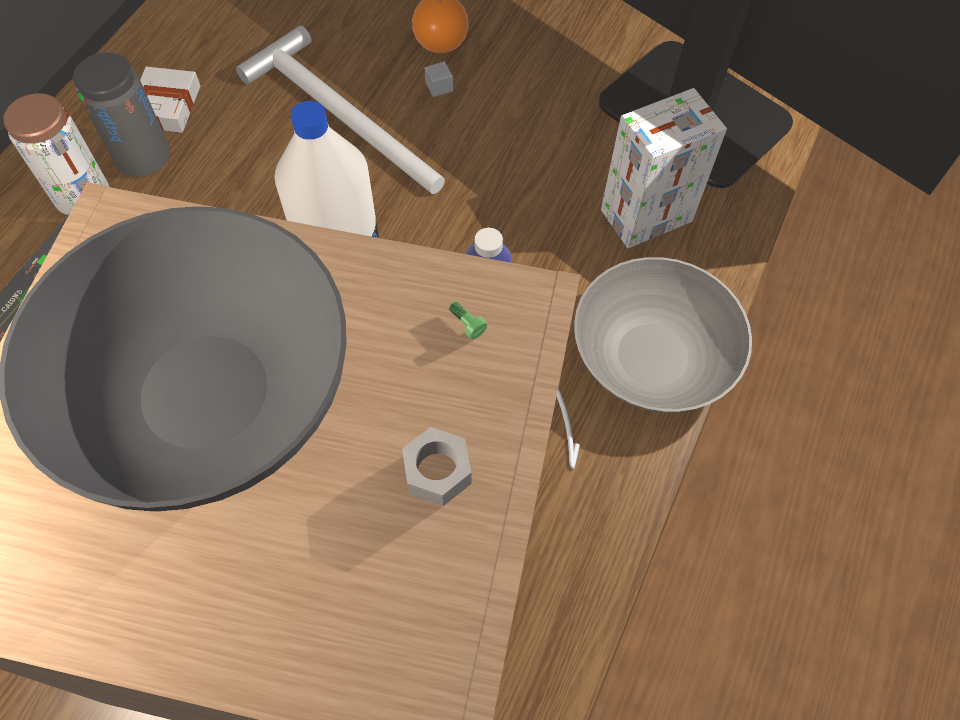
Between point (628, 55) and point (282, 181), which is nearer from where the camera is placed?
point (282, 181)

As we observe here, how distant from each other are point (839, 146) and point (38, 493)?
1.961 m

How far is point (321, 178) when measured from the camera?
796 mm

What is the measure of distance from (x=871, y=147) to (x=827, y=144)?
1.136 m

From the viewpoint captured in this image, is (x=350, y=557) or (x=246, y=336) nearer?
(x=350, y=557)

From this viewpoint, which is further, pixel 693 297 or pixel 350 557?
pixel 693 297

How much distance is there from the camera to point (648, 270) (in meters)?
1.011

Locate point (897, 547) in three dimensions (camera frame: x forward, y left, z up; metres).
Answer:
(1.609, -0.762, -0.342)

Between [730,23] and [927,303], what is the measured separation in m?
1.107

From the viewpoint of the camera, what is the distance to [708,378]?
3.209ft

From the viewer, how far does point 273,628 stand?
0.501 metres

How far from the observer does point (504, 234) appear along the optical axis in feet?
3.565

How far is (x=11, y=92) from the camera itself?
1.187 metres

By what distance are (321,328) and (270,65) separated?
0.766 m

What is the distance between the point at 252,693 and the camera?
0.484 m

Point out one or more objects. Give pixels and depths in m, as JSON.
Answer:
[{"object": "jar", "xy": [121, 113], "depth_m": 1.021}, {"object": "bolt", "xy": [469, 321], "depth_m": 0.583}]

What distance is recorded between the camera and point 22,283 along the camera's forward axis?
997mm

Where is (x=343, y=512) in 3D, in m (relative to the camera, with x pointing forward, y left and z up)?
(0.533, 0.082, -0.092)
